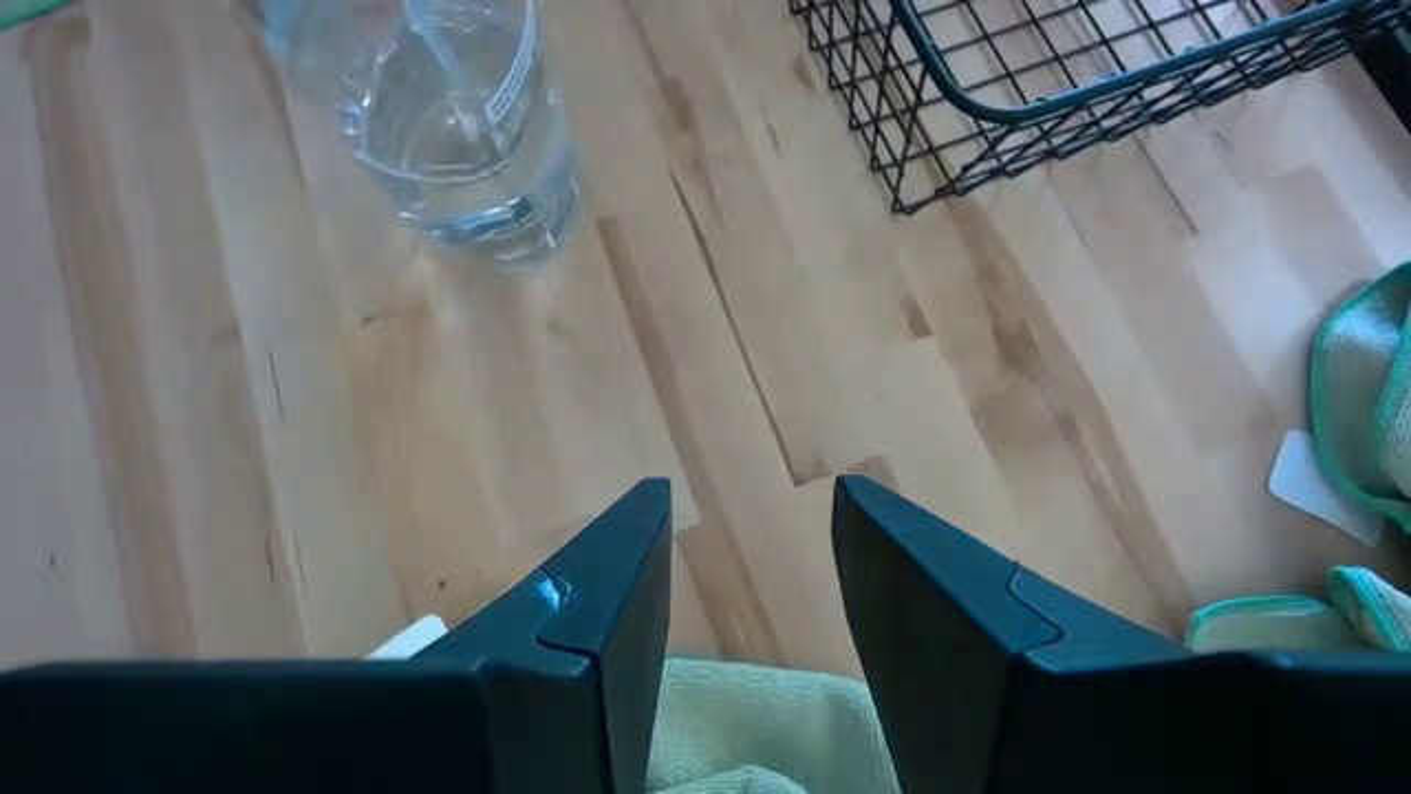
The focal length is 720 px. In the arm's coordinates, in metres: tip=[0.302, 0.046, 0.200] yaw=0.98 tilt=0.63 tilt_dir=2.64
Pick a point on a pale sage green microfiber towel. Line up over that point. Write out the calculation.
Pale sage green microfiber towel: pixel (766, 731)
Spot straight below the gripper: (761, 567)
Error right in the picture ≈ 0.000 m
Error up in the picture ≈ -0.064 m
Picture right, in the arm's axes = (cos(yaw), sin(yaw)) = (cos(0.98), sin(0.98)) = (0.557, 0.830)
Picture up, in the arm's axes = (-sin(yaw), cos(yaw)) = (-0.830, 0.557)
Move = error right * picture right + error up * picture up = 0.000 * (0.557, 0.830) + (-0.064) * (-0.830, 0.557) = (0.053, -0.036) m
New position = tip + move = (0.302, 0.046) + (0.053, -0.036) = (0.355, 0.010) m
Distance to move = sqrt(0.053^2 + (-0.036)^2) = 0.064 m
Already lined up (within 0.02 m)? 0.064 >= 0.02, so no
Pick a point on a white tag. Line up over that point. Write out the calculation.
White tag: pixel (1301, 486)
Spot straight below the gripper: (761, 567)
Error right in the picture ≈ 0.241 m
Error up in the picture ≈ 0.034 m
Picture right, in the arm's axes = (cos(yaw), sin(yaw)) = (cos(0.98), sin(0.98)) = (0.557, 0.830)
Picture up, in the arm's axes = (-sin(yaw), cos(yaw)) = (-0.830, 0.557)
Move = error right * picture right + error up * picture up = 0.241 * (0.557, 0.830) + 0.034 * (-0.830, 0.557) = (0.106, 0.219) m
New position = tip + move = (0.302, 0.046) + (0.106, 0.219) = (0.408, 0.265) m
Distance to move = sqrt(0.106^2 + 0.219^2) = 0.243 m
Already lined up (within 0.02 m)? 0.243 >= 0.02, so no
